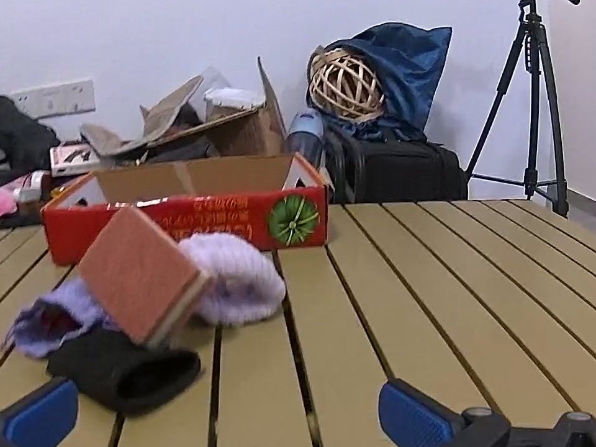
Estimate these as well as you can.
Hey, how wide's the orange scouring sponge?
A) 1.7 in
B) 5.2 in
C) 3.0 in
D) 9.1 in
C
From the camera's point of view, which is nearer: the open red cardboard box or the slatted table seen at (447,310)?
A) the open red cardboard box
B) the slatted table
B
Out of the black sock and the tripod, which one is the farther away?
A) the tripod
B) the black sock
A
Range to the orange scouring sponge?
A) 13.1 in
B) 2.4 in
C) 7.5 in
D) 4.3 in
A
